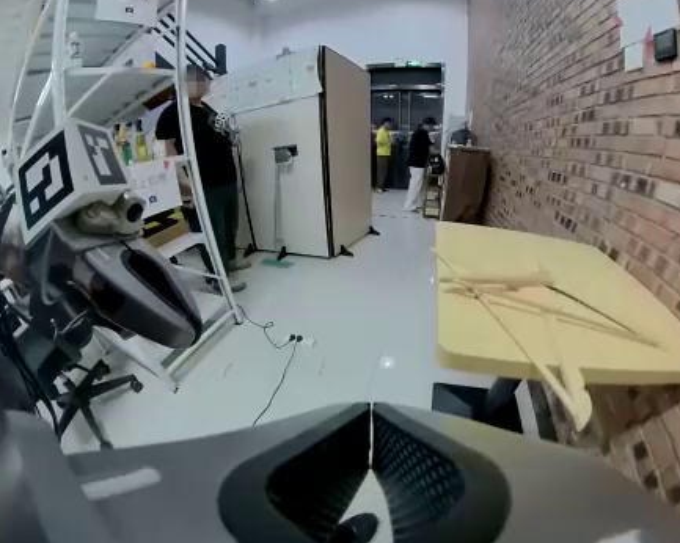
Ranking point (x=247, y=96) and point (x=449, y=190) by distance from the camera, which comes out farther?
point (x=449, y=190)
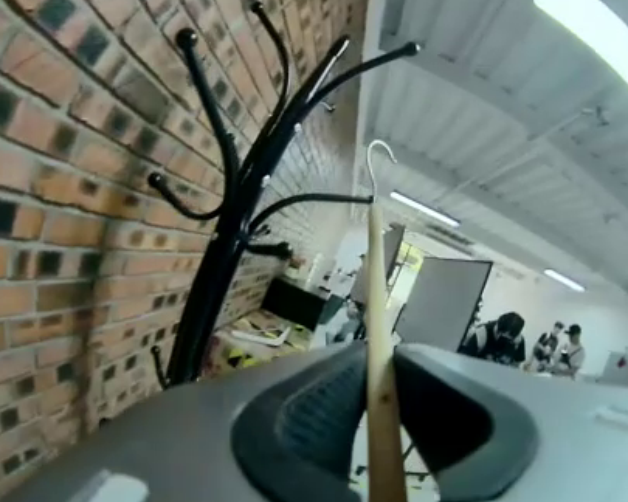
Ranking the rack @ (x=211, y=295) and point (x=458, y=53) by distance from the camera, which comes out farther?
point (x=458, y=53)
